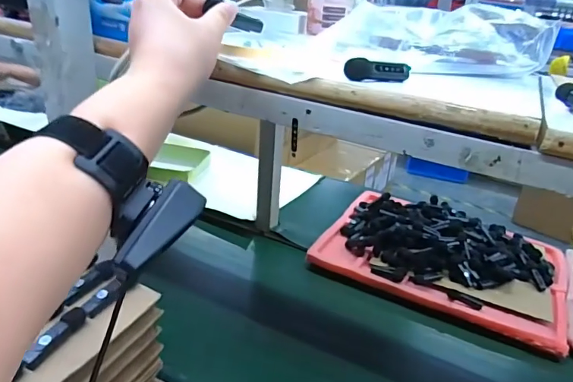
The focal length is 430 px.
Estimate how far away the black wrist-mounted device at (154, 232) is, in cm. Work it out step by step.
Edges: (187, 183), (114, 264)
Real size ~ 7.2 cm
Apparent size = sqrt((187 - 114)**2 + (264 - 183)**2) = 109 px
Distance from the camera = focal length * real size / apparent size = 430 * 7.2 / 109 = 28.4 cm
